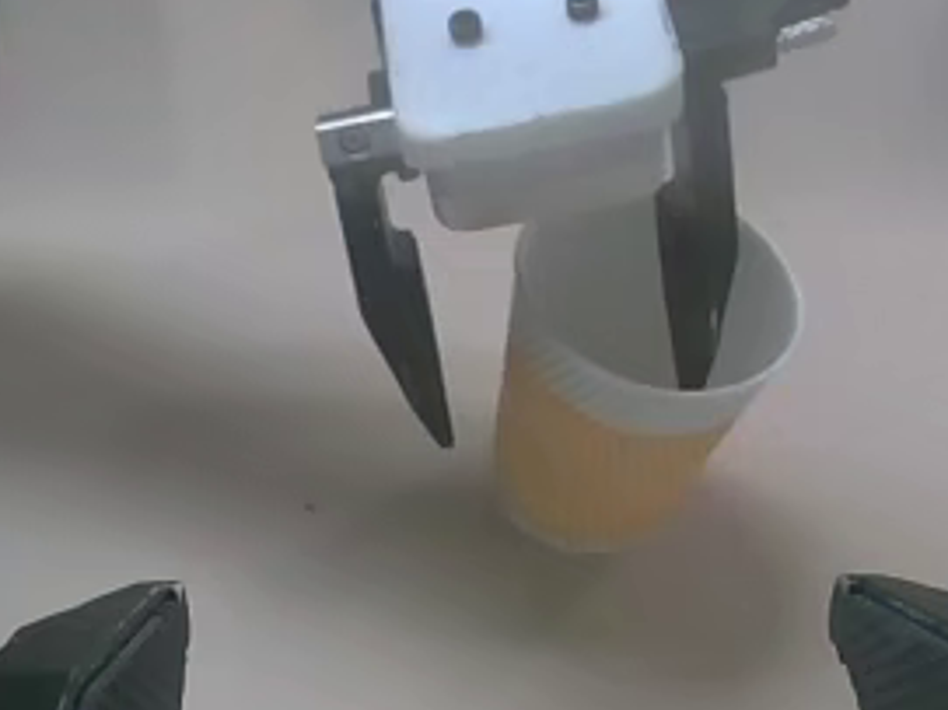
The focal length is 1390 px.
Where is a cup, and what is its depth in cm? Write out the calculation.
Location: (603, 445)
Opposite edges: (503, 366), (753, 397)
Size in pixels = sqrt((753 - 503)^2 + (397 - 366)^2) = 252 px
Real size ≈ 5.8 cm
Depth = focal length * real size / size in pixels = 1390 * 5.8 / 252 = 32.0 cm
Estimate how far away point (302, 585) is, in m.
0.36
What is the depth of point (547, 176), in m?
0.23
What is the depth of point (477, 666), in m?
0.36
